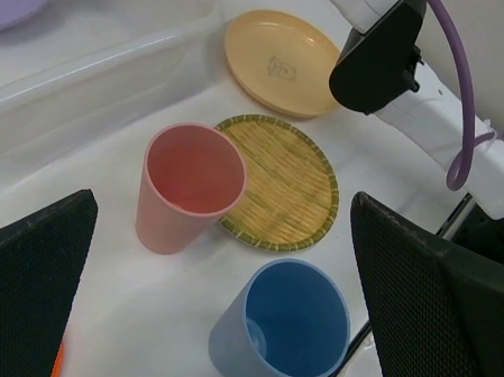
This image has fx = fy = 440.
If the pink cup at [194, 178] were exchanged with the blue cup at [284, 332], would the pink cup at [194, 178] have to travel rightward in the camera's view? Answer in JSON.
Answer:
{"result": "yes"}
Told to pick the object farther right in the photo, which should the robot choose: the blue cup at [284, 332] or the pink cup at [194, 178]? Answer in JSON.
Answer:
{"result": "the blue cup"}
